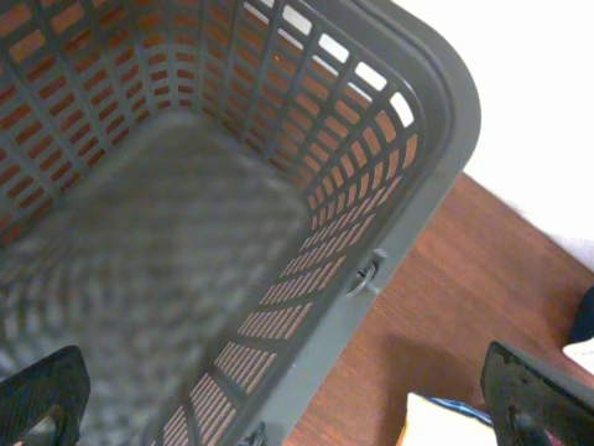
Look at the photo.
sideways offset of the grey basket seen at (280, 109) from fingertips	0.8 cm left
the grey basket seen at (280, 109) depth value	40.4 cm
